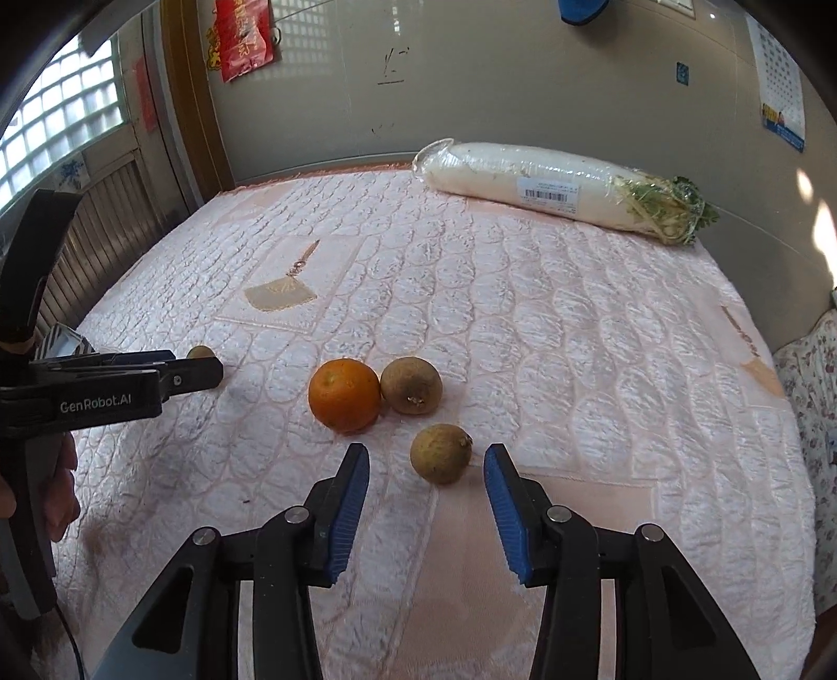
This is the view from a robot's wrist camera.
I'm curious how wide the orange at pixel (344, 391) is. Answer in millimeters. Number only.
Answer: 33
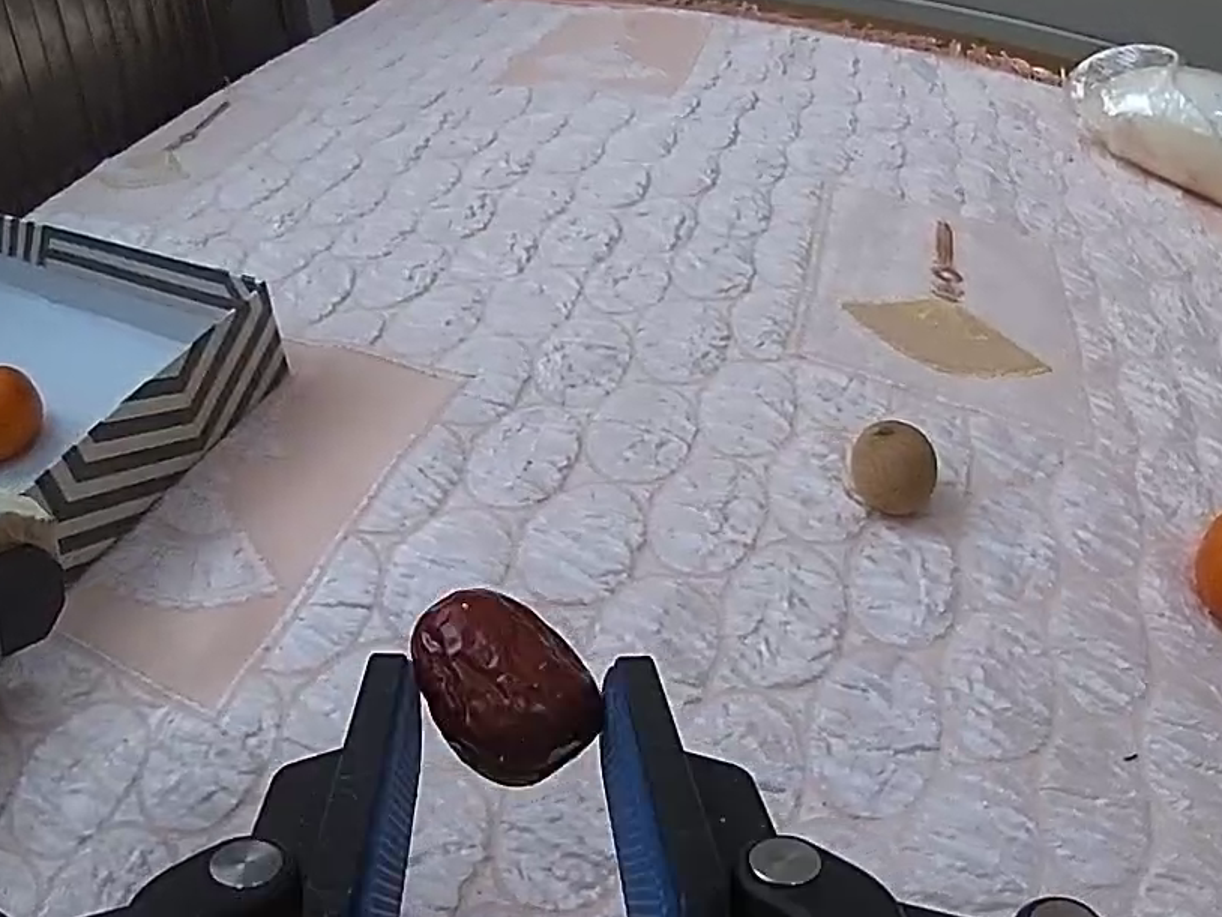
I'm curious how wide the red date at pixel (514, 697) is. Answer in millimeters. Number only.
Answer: 27
